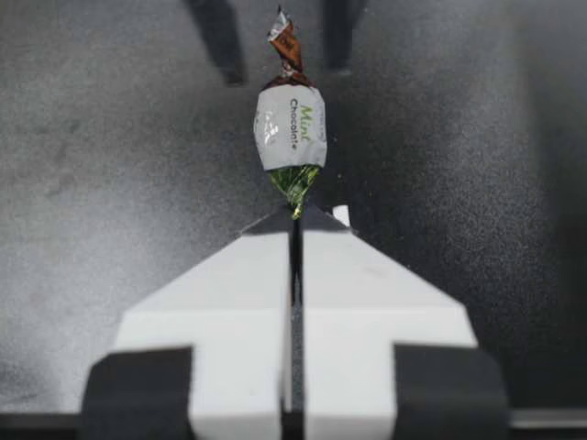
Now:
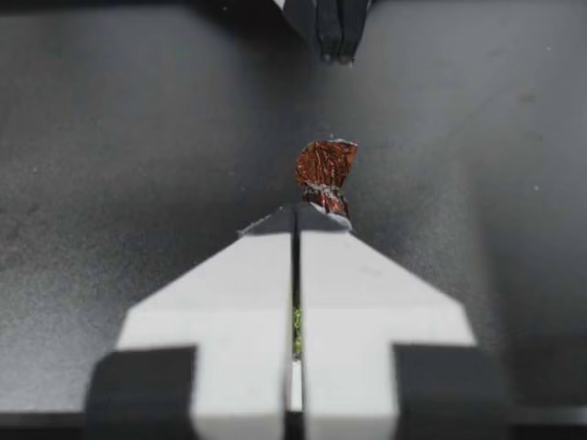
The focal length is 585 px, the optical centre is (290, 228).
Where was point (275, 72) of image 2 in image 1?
out of view
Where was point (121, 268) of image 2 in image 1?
[170, 180]
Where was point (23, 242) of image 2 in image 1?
[72, 162]
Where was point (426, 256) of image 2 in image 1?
[473, 140]
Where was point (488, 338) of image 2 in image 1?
[537, 222]
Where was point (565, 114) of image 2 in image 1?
out of view
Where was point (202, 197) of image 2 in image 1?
[238, 97]
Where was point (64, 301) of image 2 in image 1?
[122, 218]
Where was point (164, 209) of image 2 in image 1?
[202, 114]
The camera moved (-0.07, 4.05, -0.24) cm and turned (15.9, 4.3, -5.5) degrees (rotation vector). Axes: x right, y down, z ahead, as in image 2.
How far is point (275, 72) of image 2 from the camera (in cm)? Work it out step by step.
Same point in image 1: out of view, so can't triangulate
Depth ≈ 49.1 cm
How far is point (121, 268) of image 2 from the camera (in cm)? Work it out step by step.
Same point in image 1: (170, 180)
Lens distortion: small
Corrected for the turn = (170, 180) rotated by (-15.9, -4.3, 5.5) degrees = (119, 330)
Shift in y = 330 − 268 = 62 px
Pixels from centre = 330 − 228 = 102 px
Depth = (focal length × move down − pixels from centre × move ahead) / shift = (585 × 4.05 − 102 × (-0.24)) / 62 = (2369.25 − (-24.48)) / 62 = 2393.73 / 62 = 38.6 cm
